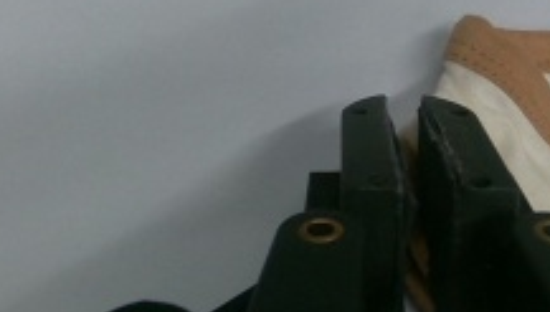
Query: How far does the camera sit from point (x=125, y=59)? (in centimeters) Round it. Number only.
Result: 12
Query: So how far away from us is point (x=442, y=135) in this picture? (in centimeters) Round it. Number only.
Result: 8
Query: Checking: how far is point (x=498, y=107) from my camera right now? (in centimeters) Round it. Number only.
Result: 10
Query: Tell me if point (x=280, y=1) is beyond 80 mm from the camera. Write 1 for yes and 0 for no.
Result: 1
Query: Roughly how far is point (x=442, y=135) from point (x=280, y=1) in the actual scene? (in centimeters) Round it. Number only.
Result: 6
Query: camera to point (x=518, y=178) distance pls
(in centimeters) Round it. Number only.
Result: 9
